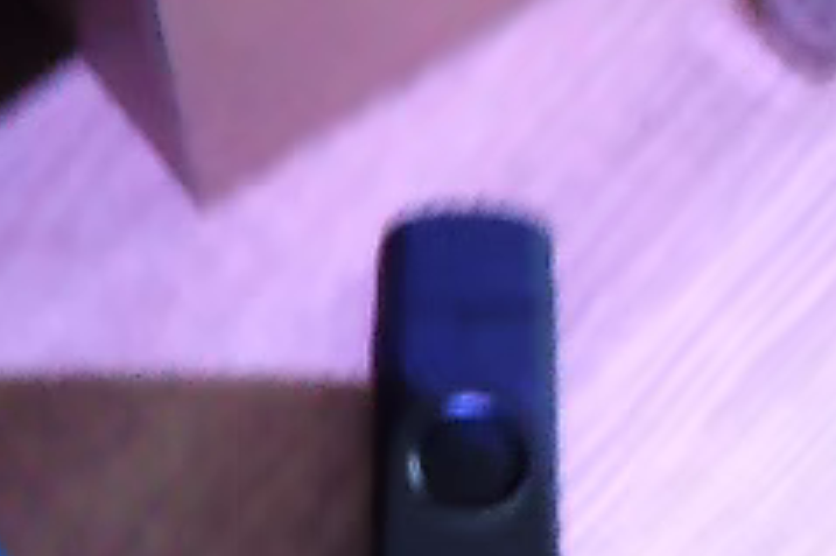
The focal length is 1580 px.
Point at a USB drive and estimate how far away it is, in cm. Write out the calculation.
Pixel: (463, 529)
Edge pixels: (372, 531), (557, 531)
Span in pixels = 557 - 372 = 185 px
Real span ≈ 1.9 cm
Depth = focal length * real span / span in pixels = 1580 * 1.9 / 185 = 16.2 cm
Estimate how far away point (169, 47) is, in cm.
15.1
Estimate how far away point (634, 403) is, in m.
0.179
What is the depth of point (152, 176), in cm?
18.7
